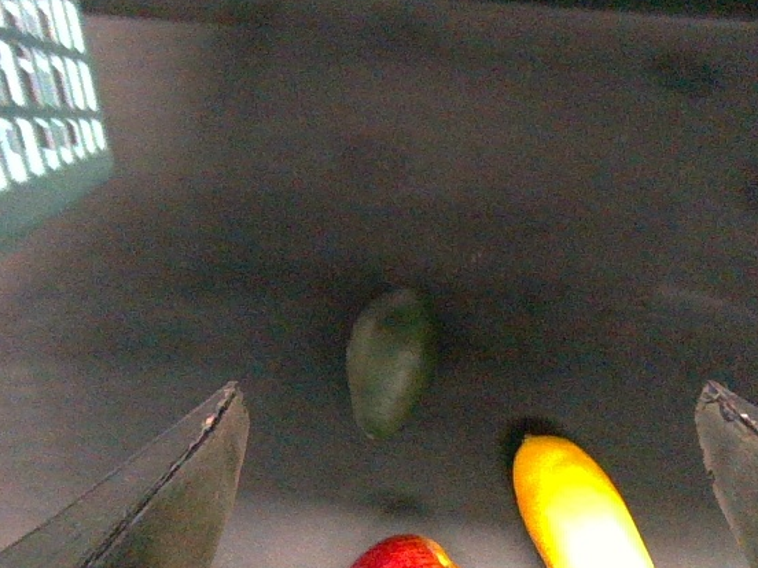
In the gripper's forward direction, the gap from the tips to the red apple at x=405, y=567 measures 8.6 centimetres.
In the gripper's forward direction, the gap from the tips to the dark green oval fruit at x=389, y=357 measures 18.3 centimetres.
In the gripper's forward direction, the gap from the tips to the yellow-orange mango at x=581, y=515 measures 10.1 centimetres.
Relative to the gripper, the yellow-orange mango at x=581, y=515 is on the right.
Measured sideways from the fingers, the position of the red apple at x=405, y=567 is 1.4 centimetres to the left.
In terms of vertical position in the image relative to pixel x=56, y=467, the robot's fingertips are further up.
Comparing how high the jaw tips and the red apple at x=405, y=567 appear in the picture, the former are higher.
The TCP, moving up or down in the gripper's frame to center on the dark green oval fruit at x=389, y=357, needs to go 13.8 centimetres down.
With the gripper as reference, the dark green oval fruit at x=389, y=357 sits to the left.
